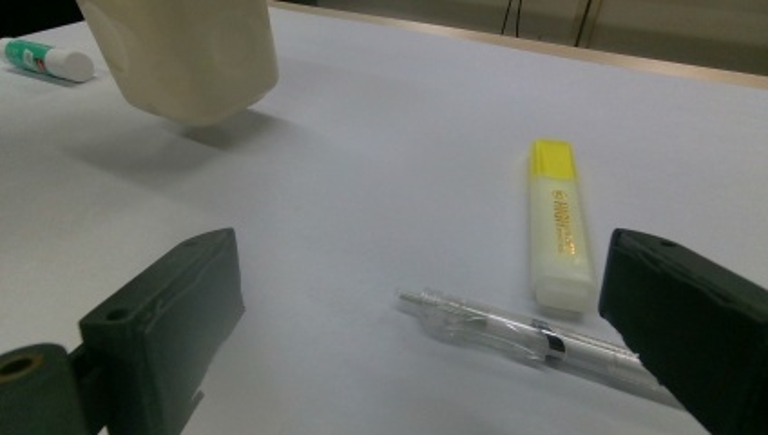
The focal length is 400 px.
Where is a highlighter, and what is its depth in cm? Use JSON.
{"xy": [564, 285], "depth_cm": 15.7}
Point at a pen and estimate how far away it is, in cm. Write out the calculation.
Location: (457, 319)
Opposite edges: (535, 362), (546, 323)
Apparent span = √((546 - 535)² + (362 - 323)²) = 41 px
Real span ≈ 1.5 cm
Distance from the camera = focal length × real span / apparent span = 400 × 1.5 / 41 = 14.6 cm
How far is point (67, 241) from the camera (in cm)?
19.7
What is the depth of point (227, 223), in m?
0.205
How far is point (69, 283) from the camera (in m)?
0.177
